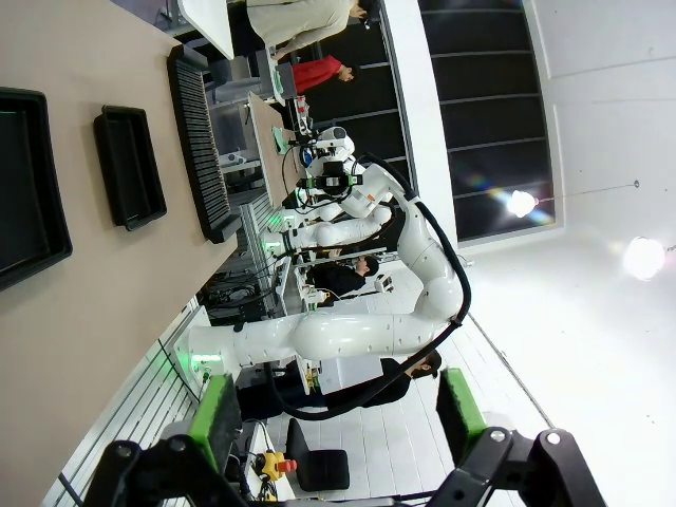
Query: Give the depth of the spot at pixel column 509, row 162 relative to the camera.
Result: 16.8 feet
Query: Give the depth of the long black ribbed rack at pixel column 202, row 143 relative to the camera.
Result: 2.9 feet
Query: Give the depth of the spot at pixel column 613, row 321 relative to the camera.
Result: 10.5 feet
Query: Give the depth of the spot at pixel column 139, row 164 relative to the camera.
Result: 1.9 feet
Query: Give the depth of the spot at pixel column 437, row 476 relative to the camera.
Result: 7.8 feet
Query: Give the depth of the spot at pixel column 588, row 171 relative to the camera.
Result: 14.1 feet
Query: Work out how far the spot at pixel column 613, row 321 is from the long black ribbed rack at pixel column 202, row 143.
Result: 13.3 feet
